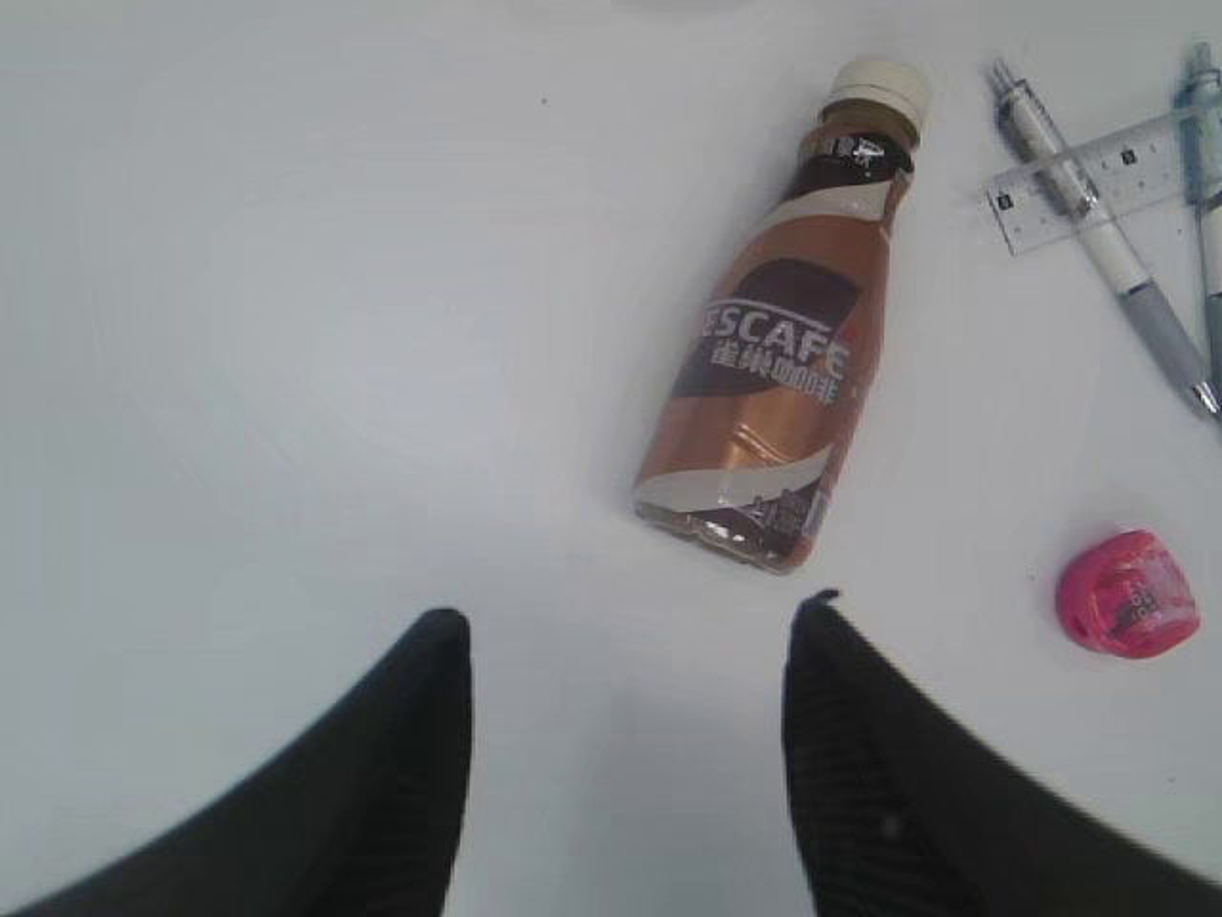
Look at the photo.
Depth estimate for the bottle located at x=787, y=375, please.
1: 26.8 centimeters 2: 48.5 centimeters 3: 14.8 centimeters
1: 26.8 centimeters
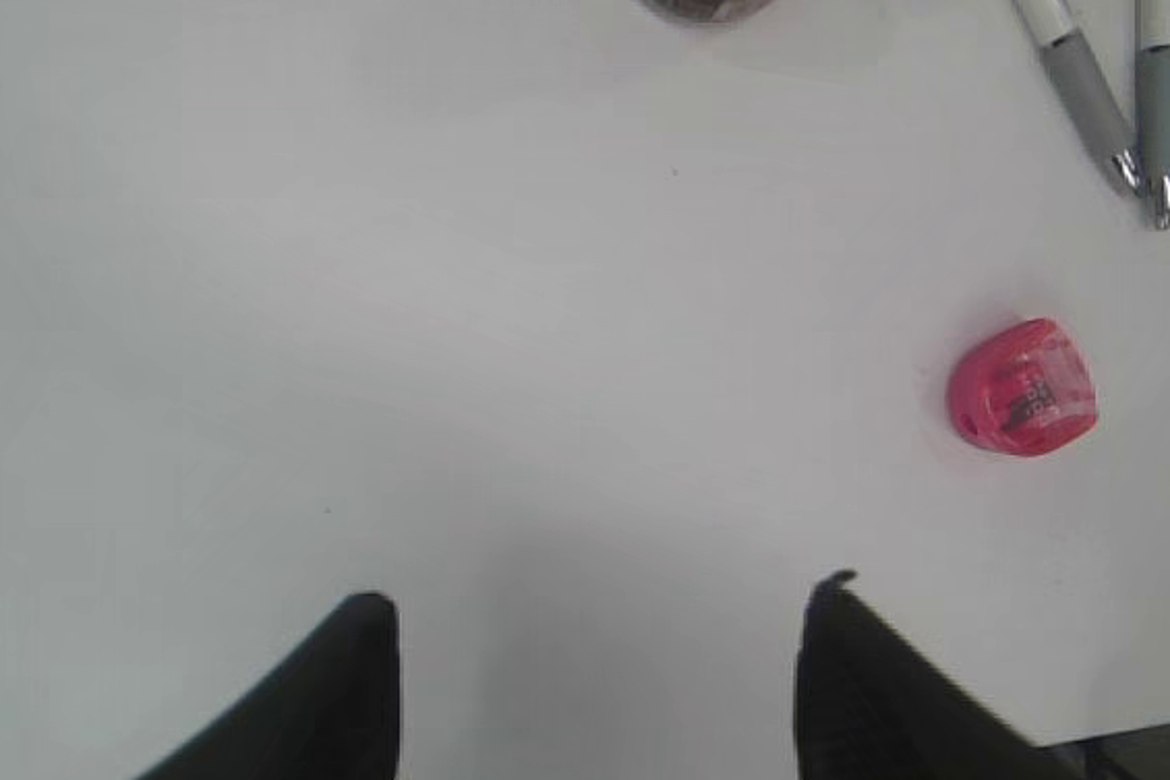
Depth estimate for the pink sharpener located at x=1024, y=385, please.
1: 31.0 centimeters 2: 18.3 centimeters 3: 10.8 centimeters
1: 31.0 centimeters
